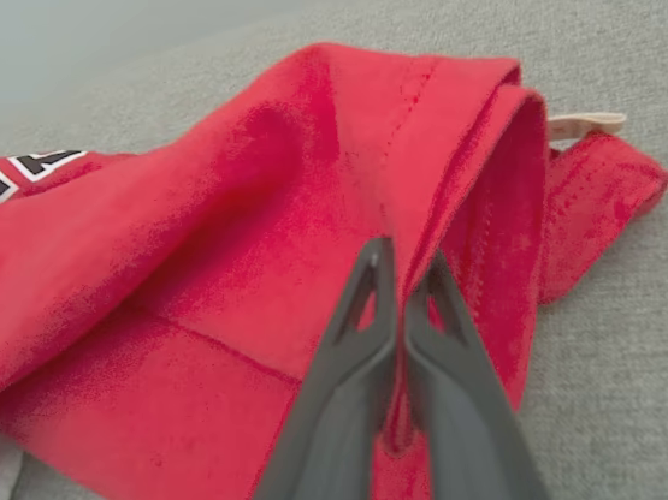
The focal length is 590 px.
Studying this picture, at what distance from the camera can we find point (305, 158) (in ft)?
0.47

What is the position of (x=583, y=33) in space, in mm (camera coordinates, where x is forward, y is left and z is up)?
(192, -85, 74)

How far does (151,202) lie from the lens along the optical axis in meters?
0.14

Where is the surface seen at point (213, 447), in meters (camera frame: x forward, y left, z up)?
(0.139, 0.027, -0.044)

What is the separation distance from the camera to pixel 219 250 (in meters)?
0.15

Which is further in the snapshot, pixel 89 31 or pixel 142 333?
pixel 89 31

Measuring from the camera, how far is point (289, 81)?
0.444ft

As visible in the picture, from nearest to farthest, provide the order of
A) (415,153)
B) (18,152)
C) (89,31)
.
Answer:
(415,153) < (18,152) < (89,31)

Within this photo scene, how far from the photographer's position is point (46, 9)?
70.8 cm

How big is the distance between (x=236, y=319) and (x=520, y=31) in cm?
14.9

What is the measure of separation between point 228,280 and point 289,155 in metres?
0.03

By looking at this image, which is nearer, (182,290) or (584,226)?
(584,226)

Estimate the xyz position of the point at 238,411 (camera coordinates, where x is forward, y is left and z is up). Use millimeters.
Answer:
(140, 21, -37)

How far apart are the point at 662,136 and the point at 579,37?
58 millimetres

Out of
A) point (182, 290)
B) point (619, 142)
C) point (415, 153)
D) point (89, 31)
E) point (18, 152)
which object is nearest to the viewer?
point (415, 153)

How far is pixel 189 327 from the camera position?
0.15 m

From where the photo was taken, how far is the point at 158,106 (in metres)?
0.30

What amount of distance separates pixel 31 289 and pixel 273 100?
0.248 ft

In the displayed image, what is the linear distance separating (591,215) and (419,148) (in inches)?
1.76

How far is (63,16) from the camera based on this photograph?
0.71m

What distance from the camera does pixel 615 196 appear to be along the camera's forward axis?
0.12m

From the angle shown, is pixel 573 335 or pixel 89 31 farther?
pixel 89 31

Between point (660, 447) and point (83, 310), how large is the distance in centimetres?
13.0
